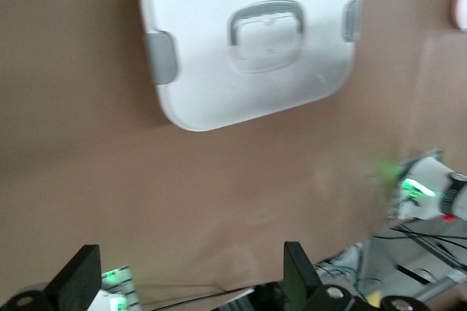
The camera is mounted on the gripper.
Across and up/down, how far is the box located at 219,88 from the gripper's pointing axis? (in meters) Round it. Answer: 0.02 meters to the right, 0.10 meters up
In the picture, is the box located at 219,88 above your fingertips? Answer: yes
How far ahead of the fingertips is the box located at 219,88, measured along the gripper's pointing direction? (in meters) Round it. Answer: about 0.29 meters
